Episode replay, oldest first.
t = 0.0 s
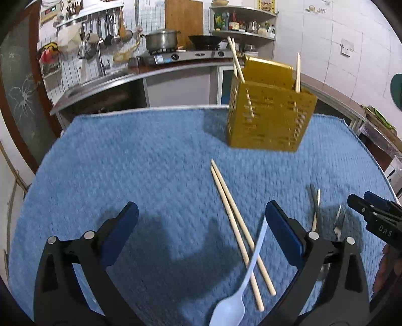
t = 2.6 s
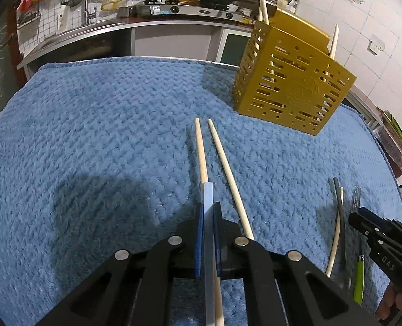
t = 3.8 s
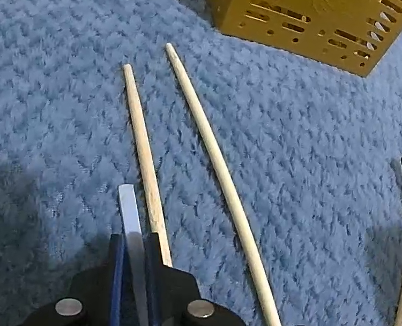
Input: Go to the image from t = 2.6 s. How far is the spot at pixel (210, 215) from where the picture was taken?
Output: 116 millimeters
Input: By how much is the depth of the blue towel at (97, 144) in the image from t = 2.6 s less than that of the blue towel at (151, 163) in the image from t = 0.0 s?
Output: 100 millimeters
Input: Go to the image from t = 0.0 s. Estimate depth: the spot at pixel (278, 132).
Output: 254 millimeters
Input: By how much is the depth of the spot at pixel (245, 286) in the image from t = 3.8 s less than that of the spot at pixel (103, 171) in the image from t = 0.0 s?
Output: 101 millimeters
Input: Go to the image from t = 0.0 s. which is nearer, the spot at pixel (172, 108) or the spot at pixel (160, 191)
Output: The spot at pixel (160, 191)
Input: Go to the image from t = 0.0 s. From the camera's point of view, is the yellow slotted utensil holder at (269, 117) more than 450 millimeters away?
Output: No
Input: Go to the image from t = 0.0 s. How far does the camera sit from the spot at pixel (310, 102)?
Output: 206 millimeters
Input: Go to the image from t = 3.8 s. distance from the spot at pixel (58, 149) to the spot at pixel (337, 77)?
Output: 216 millimeters
